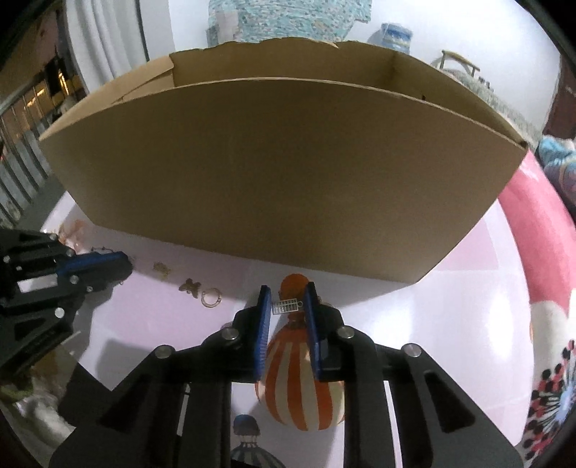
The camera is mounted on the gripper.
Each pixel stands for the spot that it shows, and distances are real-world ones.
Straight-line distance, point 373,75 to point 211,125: twenty-three centimetres.
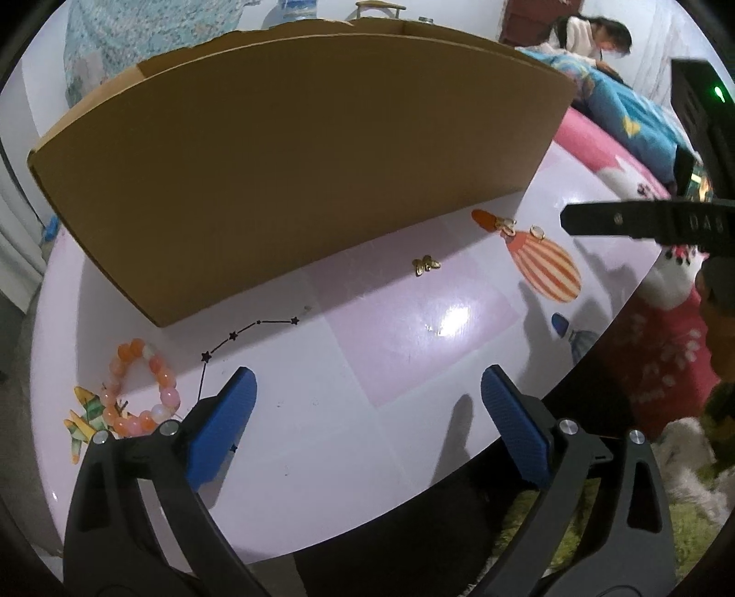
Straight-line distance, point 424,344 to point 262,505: ten centimetres.
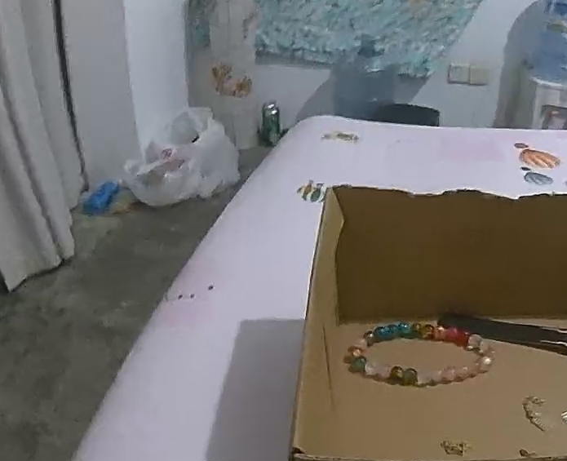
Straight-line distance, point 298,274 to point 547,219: twenty-two centimetres.
